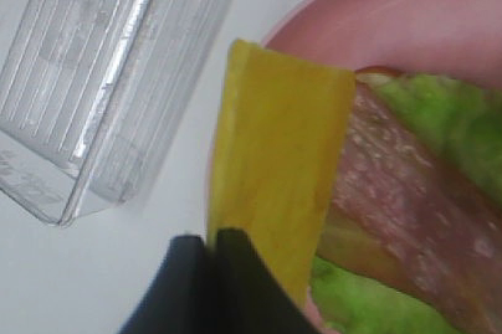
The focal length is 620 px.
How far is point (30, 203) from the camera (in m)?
0.312
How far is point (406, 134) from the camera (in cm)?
24.6
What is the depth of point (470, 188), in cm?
23.4
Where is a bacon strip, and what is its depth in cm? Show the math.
Position in the image: (472, 263)
Edges: (418, 295), (496, 207)
Apparent size = sqrt((496 - 418)**2 + (295 - 207)**2) = 118 px
True size ~ 4.4 cm
Depth = focal length * true size / apparent size = 620 * 4.4 / 118 = 23.1 cm
